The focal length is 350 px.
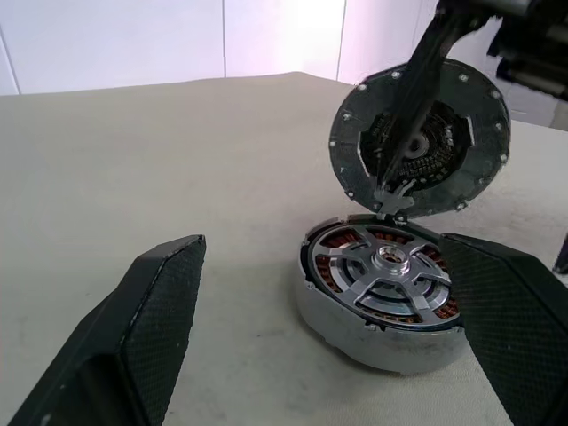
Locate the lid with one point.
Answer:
[418, 142]

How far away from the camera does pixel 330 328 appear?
0.165 metres

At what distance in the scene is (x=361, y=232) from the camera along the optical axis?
20.1cm

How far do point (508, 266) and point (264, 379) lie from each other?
0.374 ft

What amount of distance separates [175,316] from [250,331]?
103 mm

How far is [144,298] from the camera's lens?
0.064 metres

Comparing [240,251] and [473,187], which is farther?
[240,251]

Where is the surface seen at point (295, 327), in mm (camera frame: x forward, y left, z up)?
(177, -6, -56)

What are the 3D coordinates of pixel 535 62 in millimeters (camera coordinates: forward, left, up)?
(142, -103, 63)

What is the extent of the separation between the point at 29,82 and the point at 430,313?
2.187 feet

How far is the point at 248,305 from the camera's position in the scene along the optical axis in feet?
0.617

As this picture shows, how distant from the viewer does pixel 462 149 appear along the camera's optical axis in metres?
0.172

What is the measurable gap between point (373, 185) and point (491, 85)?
71 mm

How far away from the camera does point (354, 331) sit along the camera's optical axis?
154mm

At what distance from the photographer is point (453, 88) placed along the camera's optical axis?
15.9 centimetres

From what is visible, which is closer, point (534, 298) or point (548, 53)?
point (534, 298)

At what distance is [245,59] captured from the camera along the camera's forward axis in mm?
799

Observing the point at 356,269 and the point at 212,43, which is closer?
the point at 356,269

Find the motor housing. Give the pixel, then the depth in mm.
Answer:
(378, 332), 148 mm
